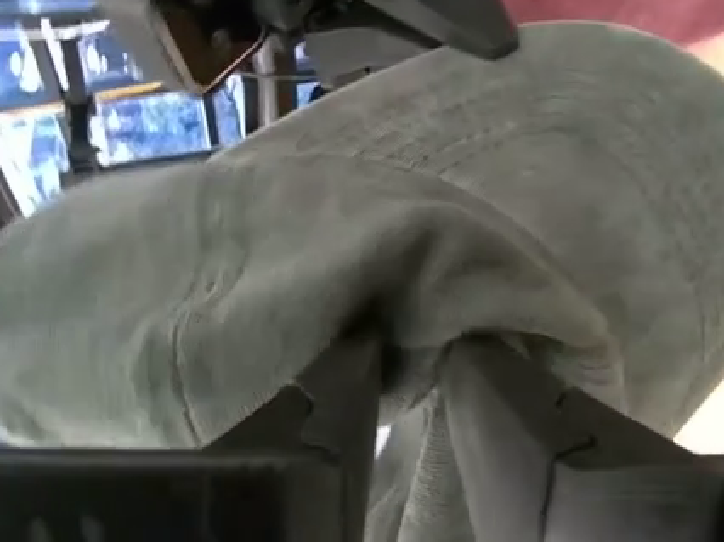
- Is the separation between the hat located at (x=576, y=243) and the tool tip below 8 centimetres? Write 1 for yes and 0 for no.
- 1
